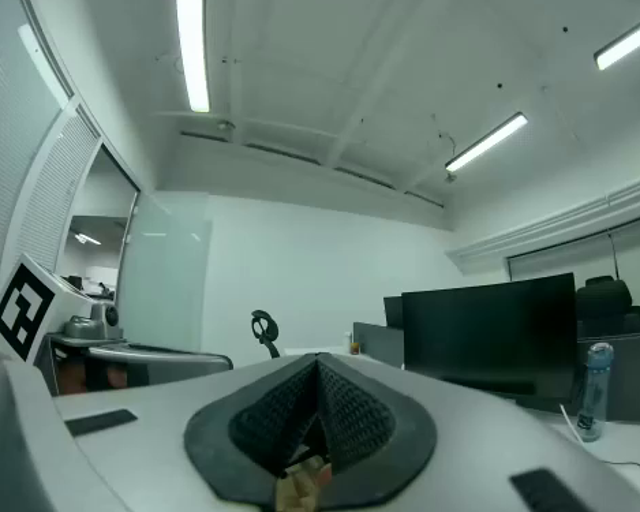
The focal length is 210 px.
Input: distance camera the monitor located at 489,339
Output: 52.3 cm.
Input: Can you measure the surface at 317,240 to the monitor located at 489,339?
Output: 242.7 cm.
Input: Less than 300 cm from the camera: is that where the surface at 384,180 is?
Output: No.
